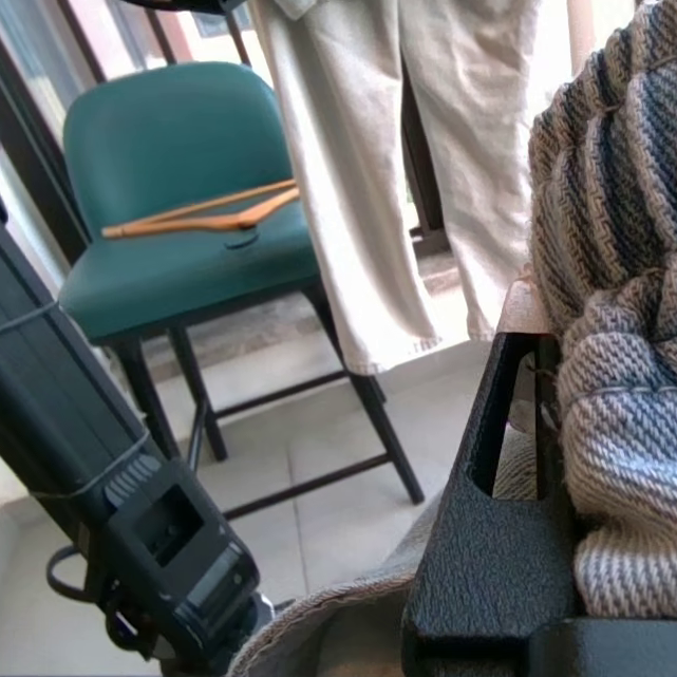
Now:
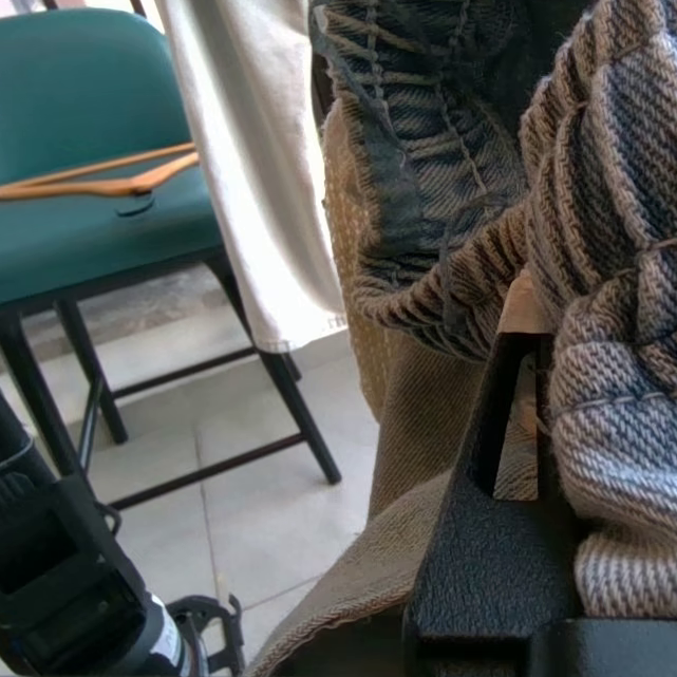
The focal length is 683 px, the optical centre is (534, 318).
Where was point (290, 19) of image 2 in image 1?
[383, 65]
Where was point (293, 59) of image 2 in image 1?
[384, 101]
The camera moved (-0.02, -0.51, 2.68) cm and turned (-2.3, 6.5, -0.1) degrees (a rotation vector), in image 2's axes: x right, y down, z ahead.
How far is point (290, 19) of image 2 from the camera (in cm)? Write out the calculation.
Match in image 1: (383, 65)
Lens distortion: small
Without the rotation = (383, 65) rotated by (2.3, -6.5, 0.1) degrees = (297, 24)
Parallax in x = 297 - 290 = 7 px, too small to triangulate
Depth by eye ~ 80.8 cm
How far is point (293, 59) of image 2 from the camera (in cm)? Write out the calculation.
Match in image 1: (384, 101)
Lens distortion: small
Without the rotation = (384, 101) rotated by (2.3, -6.5, 0.1) degrees = (298, 62)
Parallax in x = 298 - 293 = 5 px, too small to triangulate
Depth by eye ~ 82.4 cm
